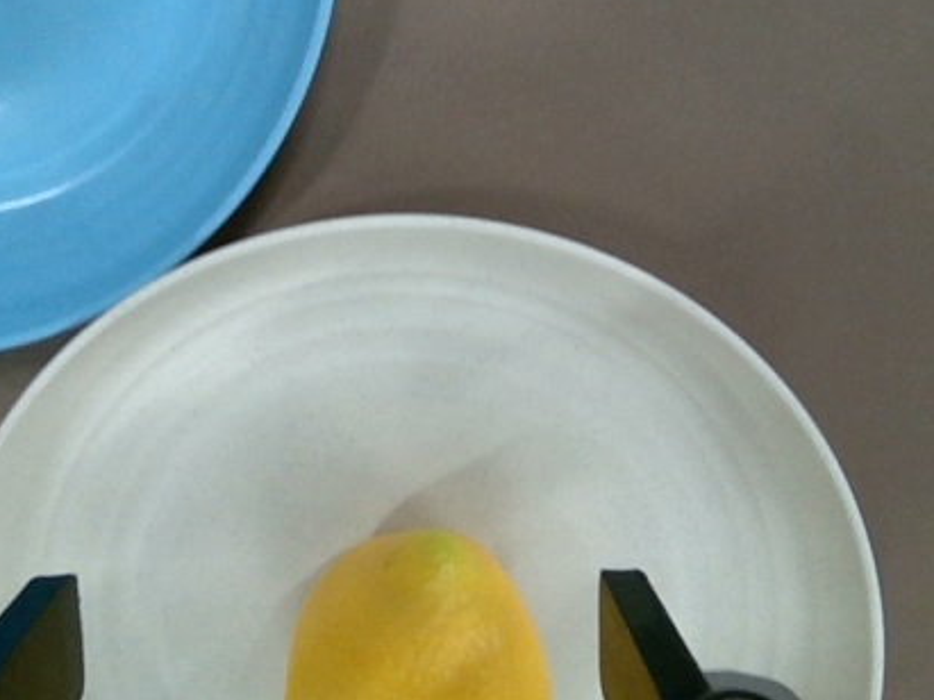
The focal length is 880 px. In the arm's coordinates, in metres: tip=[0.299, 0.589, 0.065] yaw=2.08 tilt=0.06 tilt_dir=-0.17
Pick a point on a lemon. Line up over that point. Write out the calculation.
Lemon: pixel (417, 676)
Spot straight below the gripper: (361, 469)
Error right in the image ≈ 0.014 m
Error up in the image ≈ -0.025 m
Image right, in the arm's axes = (cos(yaw), sin(yaw)) = (cos(2.08), sin(2.08)) = (-0.487, 0.873)
Image up, in the arm's axes = (-sin(yaw), cos(yaw)) = (-0.873, -0.487)
Move = error right × image right + error up × image up = 0.014 × (-0.487, 0.873) + (-0.025) × (-0.873, -0.487) = (0.015, 0.024) m
Target = tip + move = (0.299, 0.589) + (0.015, 0.024) = (0.314, 0.613) m
Distance to move = √(0.015² + 0.024²) = 0.028 m
Already lined up (within 0.02 m)? 0.028 ≥ 0.02, so no
